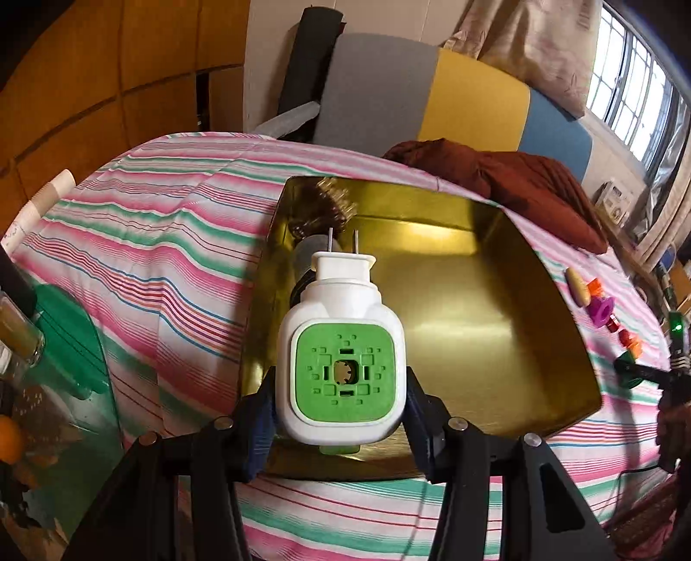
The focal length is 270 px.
> Checking: how far is point <211, 273> from my camera right now?
22.8cm
> Work out how far point <230, 155> is from the camera's viewpoint.
39.5cm
> How far away does point <318, 289> sit from the point where this was shot?
10.4cm
> I'd like to know which is nearer the camera: point <314, 364> or point <229, 302>.
point <314, 364>
> I need the actual distance from point <211, 273> to point <401, 496>, not the on-screen one.
23.9cm
> Roughly how far is point <314, 364> from point <413, 385> in the actual scene?
4.0cm
> Order point <401, 496> and point <413, 385> by distance to the camera: which is closest?
point <413, 385>
